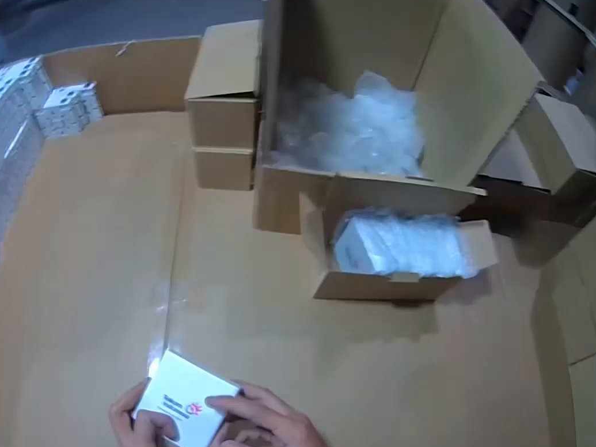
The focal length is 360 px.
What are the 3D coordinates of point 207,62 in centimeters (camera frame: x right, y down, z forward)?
(-11.8, -23.5, 46.3)

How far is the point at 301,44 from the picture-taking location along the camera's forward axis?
22.39 inches

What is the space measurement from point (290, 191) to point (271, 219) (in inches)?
1.91

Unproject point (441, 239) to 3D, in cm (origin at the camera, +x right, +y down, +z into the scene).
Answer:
(21.0, 1.8, 48.6)

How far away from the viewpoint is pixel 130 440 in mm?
262

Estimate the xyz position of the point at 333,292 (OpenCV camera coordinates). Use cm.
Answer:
(5.3, 9.9, 51.1)

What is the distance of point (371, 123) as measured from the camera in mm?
673

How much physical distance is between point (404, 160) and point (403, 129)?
13.0 centimetres

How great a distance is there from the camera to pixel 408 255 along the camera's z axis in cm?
46.3

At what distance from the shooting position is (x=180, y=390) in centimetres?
31.2

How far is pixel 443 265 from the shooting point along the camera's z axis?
1.535 feet

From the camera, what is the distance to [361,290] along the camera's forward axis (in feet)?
1.706

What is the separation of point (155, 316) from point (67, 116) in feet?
1.505

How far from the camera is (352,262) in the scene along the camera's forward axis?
1.662 ft

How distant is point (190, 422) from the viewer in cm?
30.1

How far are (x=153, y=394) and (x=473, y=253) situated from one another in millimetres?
463
